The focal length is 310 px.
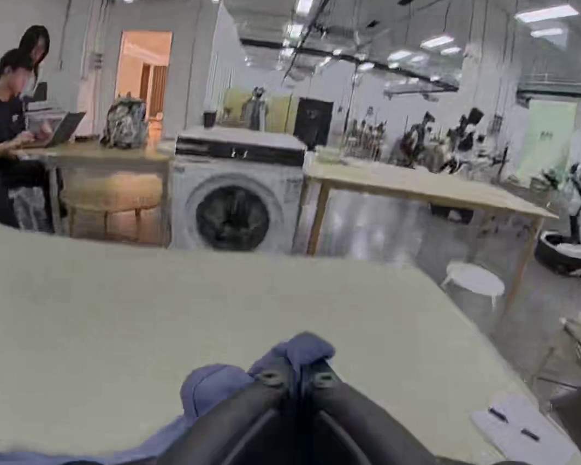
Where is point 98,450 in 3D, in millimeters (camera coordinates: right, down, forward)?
(-271, 308, 313)

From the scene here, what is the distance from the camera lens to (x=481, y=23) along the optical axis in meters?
4.576

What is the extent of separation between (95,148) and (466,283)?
1.946m

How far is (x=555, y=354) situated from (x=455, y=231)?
2.853m

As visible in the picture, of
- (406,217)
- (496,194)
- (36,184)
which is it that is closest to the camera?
(36,184)

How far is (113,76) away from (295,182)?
19.720ft

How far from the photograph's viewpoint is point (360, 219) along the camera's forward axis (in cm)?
363.0

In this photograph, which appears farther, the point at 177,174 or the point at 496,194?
the point at 496,194

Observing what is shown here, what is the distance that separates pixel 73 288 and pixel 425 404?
0.802 metres

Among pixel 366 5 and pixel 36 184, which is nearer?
pixel 36 184

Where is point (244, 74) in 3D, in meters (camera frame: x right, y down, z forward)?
(-1.207, -4.076, 7.294)

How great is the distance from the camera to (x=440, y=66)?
685.5cm

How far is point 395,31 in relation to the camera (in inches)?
276.75

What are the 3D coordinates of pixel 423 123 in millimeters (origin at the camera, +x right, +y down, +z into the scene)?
(2823, -2302, 5948)

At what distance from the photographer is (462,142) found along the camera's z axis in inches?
142.86

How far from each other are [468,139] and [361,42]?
546.5 centimetres

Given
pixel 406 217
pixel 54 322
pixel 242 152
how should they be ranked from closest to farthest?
pixel 54 322, pixel 242 152, pixel 406 217

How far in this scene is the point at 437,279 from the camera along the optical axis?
2.347m

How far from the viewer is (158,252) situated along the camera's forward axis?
2.861 ft

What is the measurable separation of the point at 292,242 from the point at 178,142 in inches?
27.88

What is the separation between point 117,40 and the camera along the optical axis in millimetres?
4889

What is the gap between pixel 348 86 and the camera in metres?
7.300
